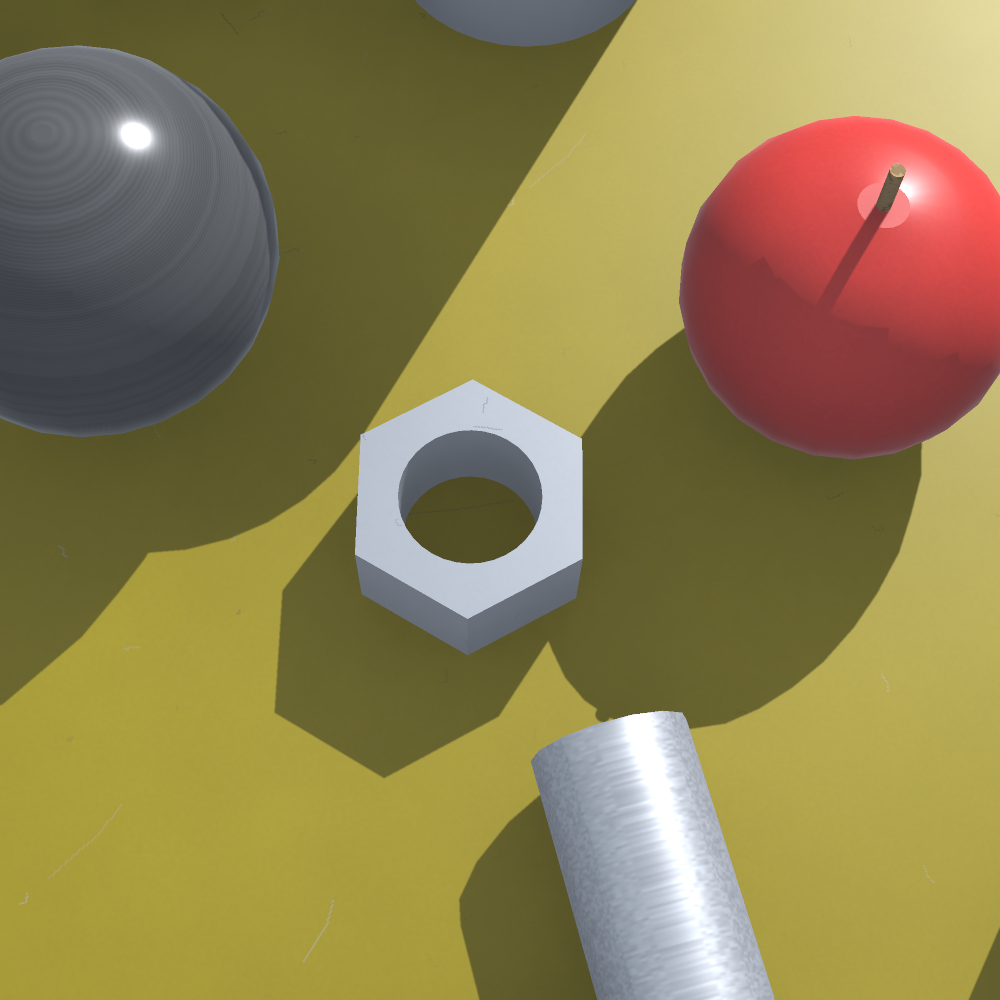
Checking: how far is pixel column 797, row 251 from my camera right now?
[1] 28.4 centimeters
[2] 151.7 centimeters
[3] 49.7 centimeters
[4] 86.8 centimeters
1

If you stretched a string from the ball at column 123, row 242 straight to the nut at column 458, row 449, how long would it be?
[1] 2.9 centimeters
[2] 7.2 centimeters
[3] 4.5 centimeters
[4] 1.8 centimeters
2

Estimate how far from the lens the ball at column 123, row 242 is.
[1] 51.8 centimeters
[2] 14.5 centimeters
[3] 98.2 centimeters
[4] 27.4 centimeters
4

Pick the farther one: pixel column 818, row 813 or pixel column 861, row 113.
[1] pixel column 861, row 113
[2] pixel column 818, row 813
1

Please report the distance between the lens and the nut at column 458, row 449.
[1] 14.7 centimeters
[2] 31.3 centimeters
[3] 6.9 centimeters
2

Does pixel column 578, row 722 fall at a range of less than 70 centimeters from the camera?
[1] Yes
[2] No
1

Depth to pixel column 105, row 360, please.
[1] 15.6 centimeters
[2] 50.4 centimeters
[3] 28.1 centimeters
3

